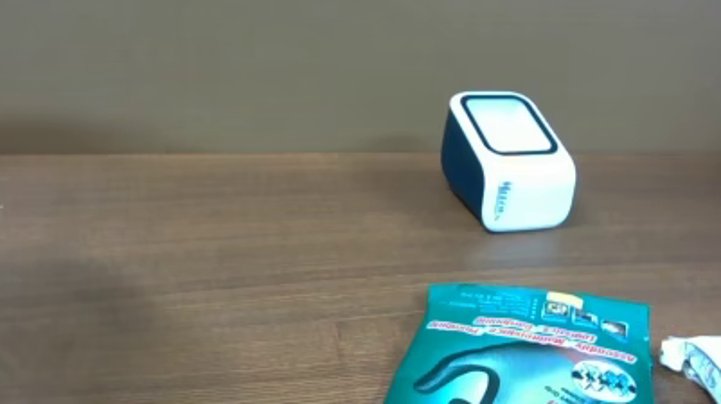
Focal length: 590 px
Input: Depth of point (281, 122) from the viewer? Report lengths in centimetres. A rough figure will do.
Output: Roughly 62 cm from the viewpoint.
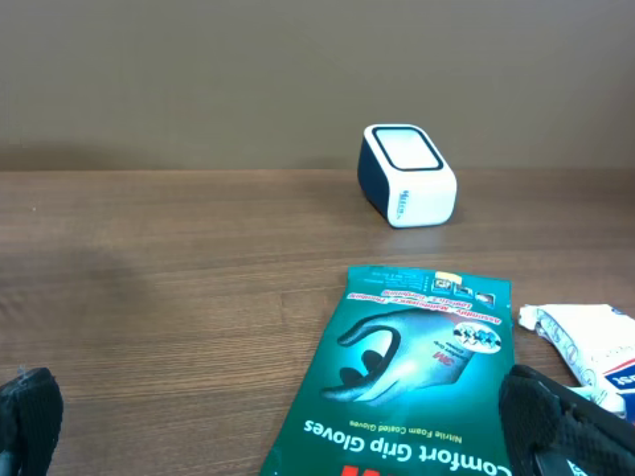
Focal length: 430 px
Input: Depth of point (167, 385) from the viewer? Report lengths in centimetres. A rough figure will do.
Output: Roughly 29 cm from the viewpoint.
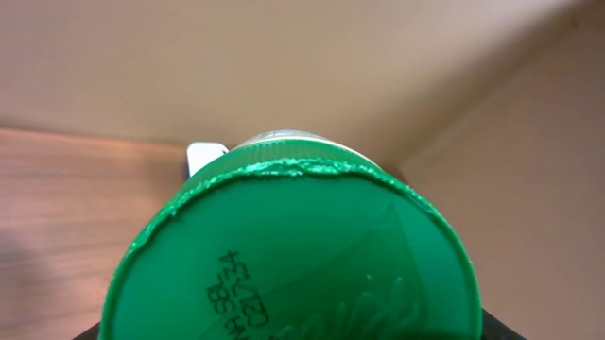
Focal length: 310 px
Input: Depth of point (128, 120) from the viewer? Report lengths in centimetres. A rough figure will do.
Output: Roughly 60 cm from the viewpoint.
